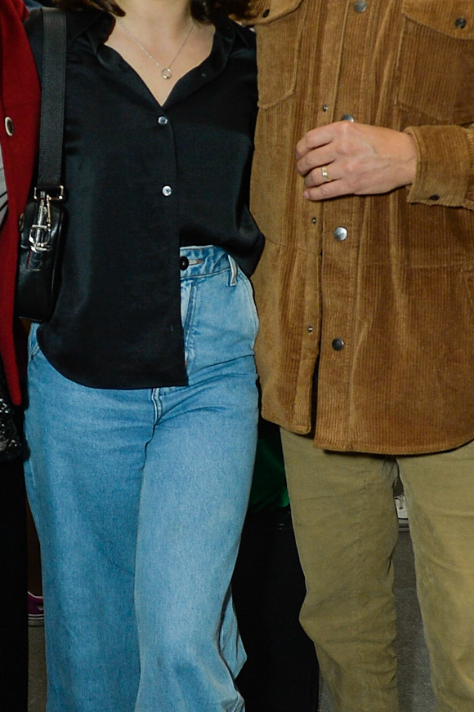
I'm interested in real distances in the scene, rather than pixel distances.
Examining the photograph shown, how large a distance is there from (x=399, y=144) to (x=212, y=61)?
0.35 meters

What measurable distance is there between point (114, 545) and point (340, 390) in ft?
1.40

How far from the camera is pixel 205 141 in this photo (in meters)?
1.90

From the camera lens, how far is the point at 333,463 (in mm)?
2126

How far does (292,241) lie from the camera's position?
6.43ft

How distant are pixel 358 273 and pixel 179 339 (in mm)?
299

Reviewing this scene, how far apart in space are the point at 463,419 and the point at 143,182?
2.00 feet

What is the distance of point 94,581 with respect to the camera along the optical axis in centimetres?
196

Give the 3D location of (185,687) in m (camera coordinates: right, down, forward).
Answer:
(-0.08, 0.48, 1.82)

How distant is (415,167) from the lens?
1.78 m

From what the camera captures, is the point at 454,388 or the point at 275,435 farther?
the point at 275,435

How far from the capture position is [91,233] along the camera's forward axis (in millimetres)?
1848

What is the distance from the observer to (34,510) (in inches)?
79.5

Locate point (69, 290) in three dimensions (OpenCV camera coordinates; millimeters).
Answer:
(-254, -100, 1880)

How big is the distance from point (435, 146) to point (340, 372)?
38 cm

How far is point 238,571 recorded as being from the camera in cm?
272

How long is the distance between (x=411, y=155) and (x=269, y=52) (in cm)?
34

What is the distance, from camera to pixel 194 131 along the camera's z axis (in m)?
1.89

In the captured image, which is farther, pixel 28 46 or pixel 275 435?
pixel 275 435

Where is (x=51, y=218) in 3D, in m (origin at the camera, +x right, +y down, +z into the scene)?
(-0.27, -0.20, 1.81)
